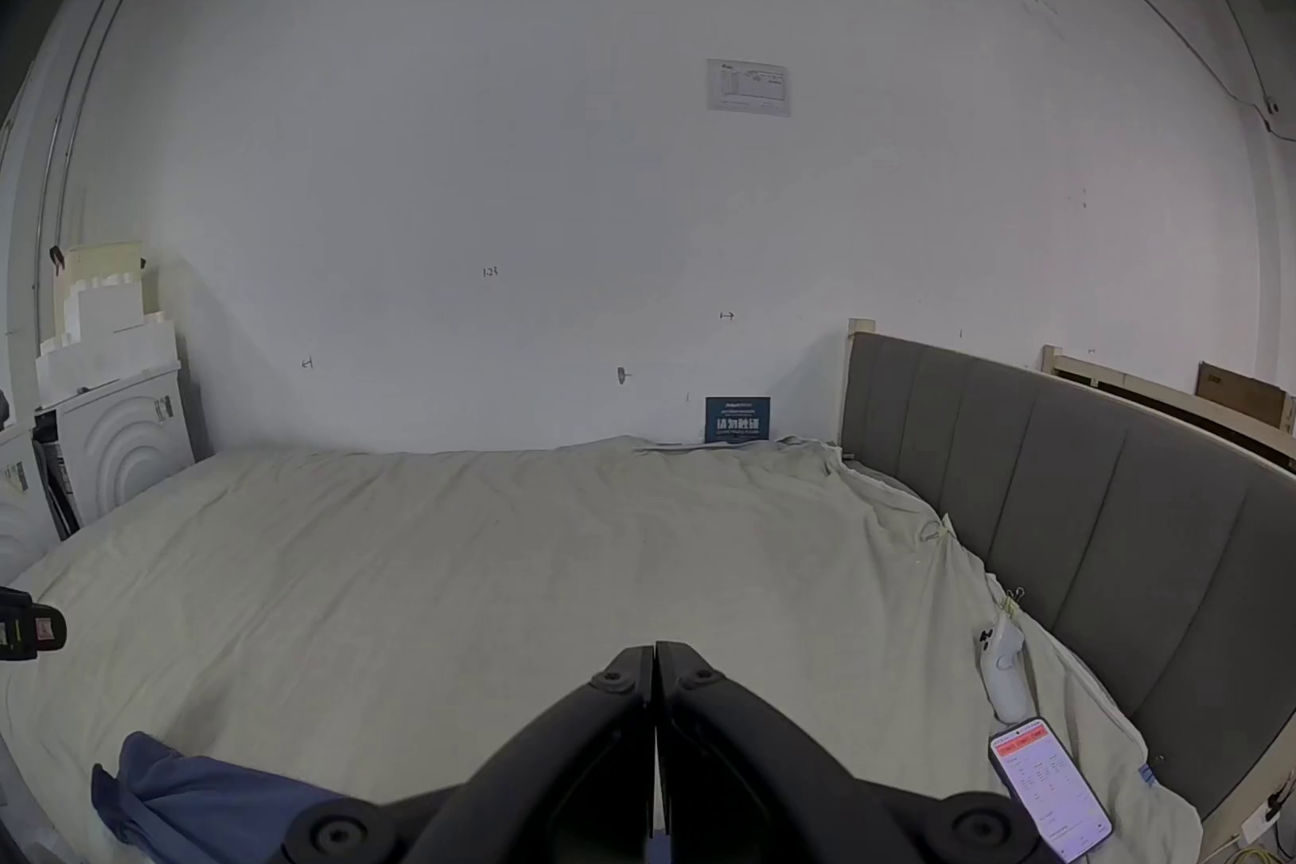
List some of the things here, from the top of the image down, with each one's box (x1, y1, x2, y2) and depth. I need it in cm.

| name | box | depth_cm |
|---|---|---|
| white paper notice | [707, 59, 790, 116] | 91.1 |
| dark blue sign | [705, 397, 770, 442] | 120.6 |
| white handheld device | [979, 606, 1035, 725] | 35.5 |

